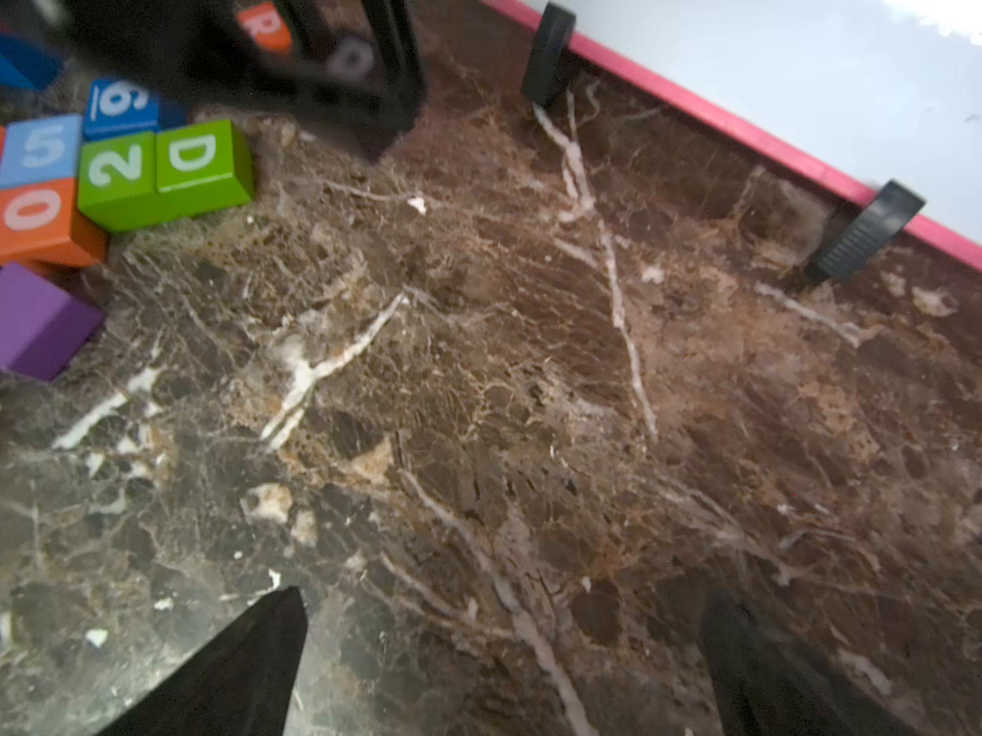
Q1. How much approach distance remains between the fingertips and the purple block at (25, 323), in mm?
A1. roughly 71mm

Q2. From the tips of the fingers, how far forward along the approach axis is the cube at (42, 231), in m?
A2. roughly 0.096m

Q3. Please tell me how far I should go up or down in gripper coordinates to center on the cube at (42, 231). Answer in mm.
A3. up: 65mm

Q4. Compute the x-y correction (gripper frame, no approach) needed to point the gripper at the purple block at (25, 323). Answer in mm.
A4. left: 163mm / up: 40mm

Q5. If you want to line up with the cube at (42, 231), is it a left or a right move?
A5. left

